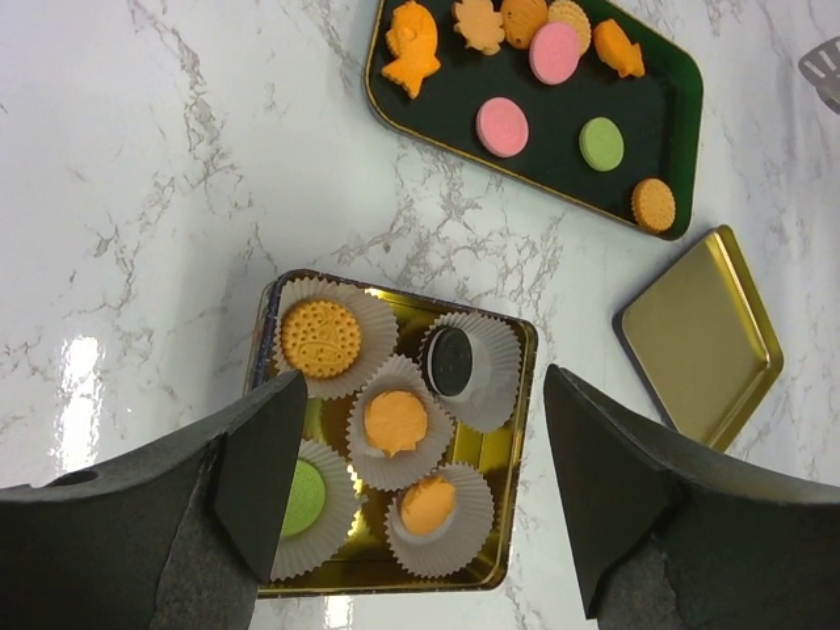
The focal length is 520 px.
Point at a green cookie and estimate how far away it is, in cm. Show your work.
Position in the image: (601, 143)
Opposite edges: (602, 117), (602, 171)
Size in the image = 171 - 117 = 54 px
Physical size ≈ 4.6 cm
Distance from the camera = focal length · physical size / size in the image = 520 · 4.6 / 54 = 44.3 cm
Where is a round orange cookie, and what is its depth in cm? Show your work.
Position in the image: (654, 204)
Opposite edges: (654, 179), (654, 232)
Size in the image = 232 - 179 = 53 px
Physical size ≈ 4.8 cm
Distance from the camera = focal length · physical size / size in the image = 520 · 4.8 / 53 = 47.1 cm
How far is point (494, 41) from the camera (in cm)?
37.7
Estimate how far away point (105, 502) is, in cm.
6.0
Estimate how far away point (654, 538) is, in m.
0.077
